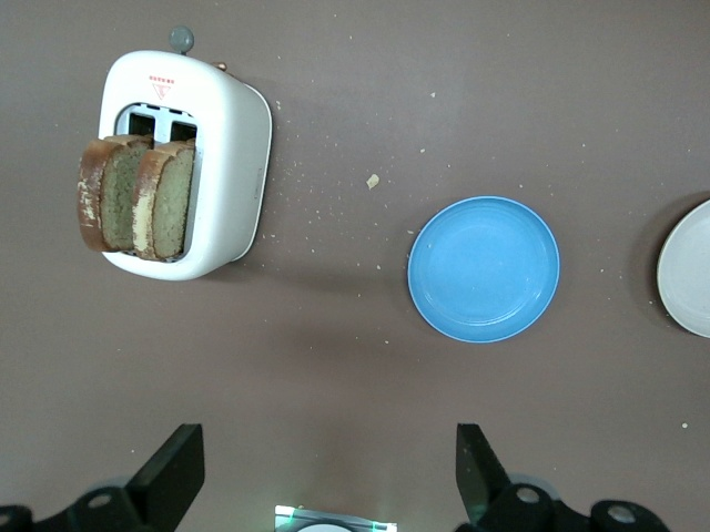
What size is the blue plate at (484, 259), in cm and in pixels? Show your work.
Real span ~ 19.6 cm
Edges: (408, 269), (558, 269)
Span in the image = 558 - 408 = 150 px
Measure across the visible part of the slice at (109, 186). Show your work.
Real span ~ 10.4 cm
Edges: (97, 250), (119, 135)
Span in the image = sqrt((119 - 97)**2 + (250 - 135)**2) = 117 px
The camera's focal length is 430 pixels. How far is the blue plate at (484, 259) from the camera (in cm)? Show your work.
Depth = focal length * real span / span in the image = 430 * 19.6 / 150 = 56.2 cm
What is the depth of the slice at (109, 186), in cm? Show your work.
Depth = focal length * real span / span in the image = 430 * 10.4 / 117 = 38.2 cm
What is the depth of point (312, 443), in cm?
66.1
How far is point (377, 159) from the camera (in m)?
0.563
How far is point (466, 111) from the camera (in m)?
0.544
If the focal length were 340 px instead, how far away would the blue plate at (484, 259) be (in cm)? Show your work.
Depth = focal length * real span / span in the image = 340 * 19.6 / 150 = 44.4 cm
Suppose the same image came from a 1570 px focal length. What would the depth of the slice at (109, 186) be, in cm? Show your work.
Depth = focal length * real span / span in the image = 1570 * 10.4 / 117 = 139.6 cm
